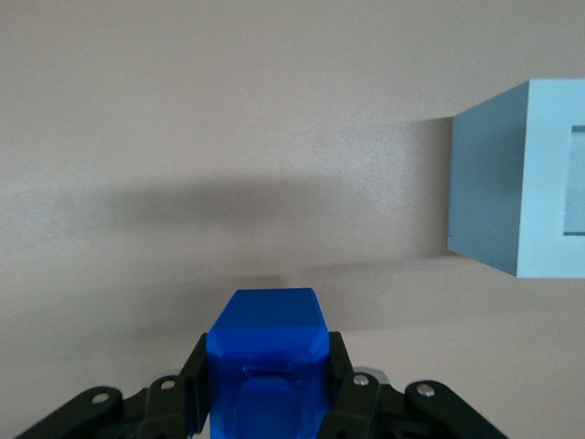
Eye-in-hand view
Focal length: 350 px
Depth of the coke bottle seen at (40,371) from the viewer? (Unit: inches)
No coke bottle in view, so I can't say.

is there a blue block here
True or false?
True.

Estimate depth: the spot at (7,170). (Unit: inches)
9.3 inches.

